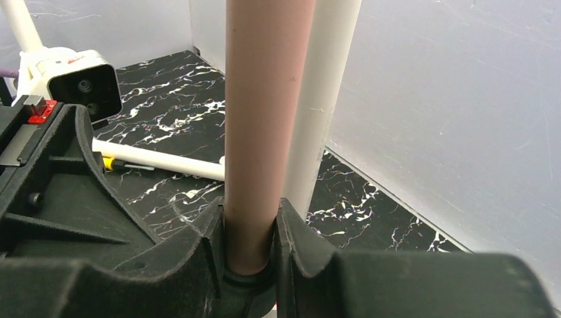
Question: What depth does the camera see the surface at (x=514, y=33) at?
Answer: 38.1 cm

Question: Assess if the surface at (x=445, y=175) is at a larger distance from the camera than the surface at (x=270, y=86). True or false?
Answer: True

Question: Estimate how far the surface at (x=404, y=131) lies from the surface at (x=346, y=41) in the physical scene.
Answer: 39.4 cm

Question: Measured from the camera, is the surface at (x=346, y=41) farther than the surface at (x=80, y=72)? True or false?
Answer: False

Question: How far is the surface at (x=270, y=86) from the surface at (x=554, y=267)?
Answer: 52.6 cm

